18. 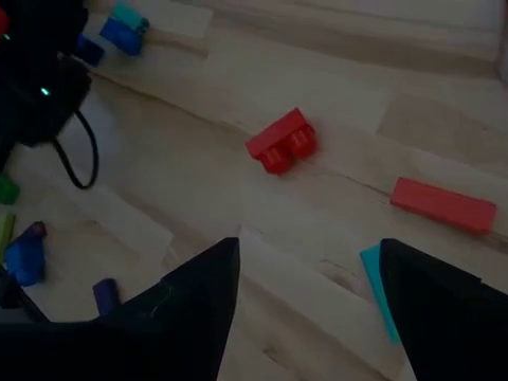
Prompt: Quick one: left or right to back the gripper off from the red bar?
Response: left

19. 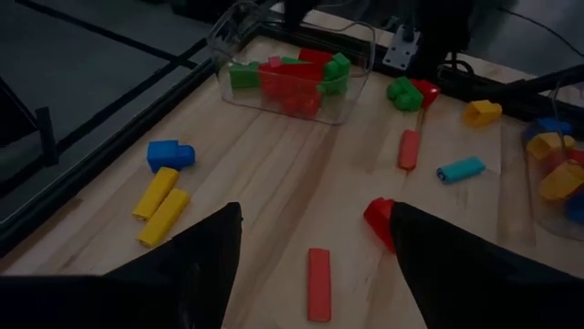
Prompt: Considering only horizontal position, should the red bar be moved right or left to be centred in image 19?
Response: left

